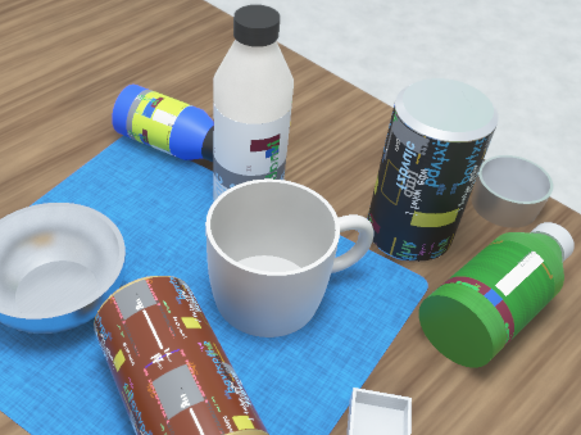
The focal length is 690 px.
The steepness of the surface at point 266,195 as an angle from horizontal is 90°.
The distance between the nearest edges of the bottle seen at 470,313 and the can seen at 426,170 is 2.6 cm.
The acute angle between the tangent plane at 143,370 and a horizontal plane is 36°.
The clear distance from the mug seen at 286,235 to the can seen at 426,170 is 2.6 cm.
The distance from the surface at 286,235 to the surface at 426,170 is 10.8 cm.
